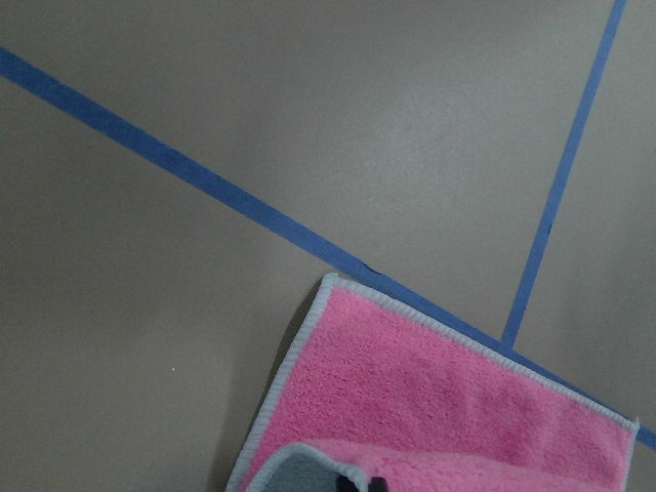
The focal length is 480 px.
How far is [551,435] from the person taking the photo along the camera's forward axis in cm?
28.2

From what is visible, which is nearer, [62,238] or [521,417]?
[62,238]

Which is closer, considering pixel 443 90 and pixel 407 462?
pixel 407 462

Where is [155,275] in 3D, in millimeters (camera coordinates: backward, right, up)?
(-206, -75, -12)

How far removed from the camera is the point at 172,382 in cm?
20.6

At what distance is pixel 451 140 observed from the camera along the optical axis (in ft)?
0.889

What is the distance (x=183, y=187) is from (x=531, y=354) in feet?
0.715

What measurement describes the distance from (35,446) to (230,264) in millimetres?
104

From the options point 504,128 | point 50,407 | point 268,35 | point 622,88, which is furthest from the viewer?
point 622,88

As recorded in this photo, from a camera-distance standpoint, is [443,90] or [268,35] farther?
[443,90]

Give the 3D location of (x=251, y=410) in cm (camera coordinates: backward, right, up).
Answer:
(-21.8, -3.5, -7.4)

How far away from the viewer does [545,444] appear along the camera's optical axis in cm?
27.9

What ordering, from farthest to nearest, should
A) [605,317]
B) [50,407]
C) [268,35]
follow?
[605,317], [268,35], [50,407]

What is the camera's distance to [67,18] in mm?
200

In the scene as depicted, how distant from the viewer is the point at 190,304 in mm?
211

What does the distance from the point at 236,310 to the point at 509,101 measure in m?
0.205

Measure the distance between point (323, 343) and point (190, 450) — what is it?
0.247 ft

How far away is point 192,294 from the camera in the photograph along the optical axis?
0.211 m

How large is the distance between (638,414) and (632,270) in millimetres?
96

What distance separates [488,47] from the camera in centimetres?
28.6

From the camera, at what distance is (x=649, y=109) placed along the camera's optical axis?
0.340m

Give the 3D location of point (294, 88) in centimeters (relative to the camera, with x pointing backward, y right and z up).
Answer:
(-23.7, -1.7, 7.9)

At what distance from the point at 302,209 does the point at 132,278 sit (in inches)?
3.30
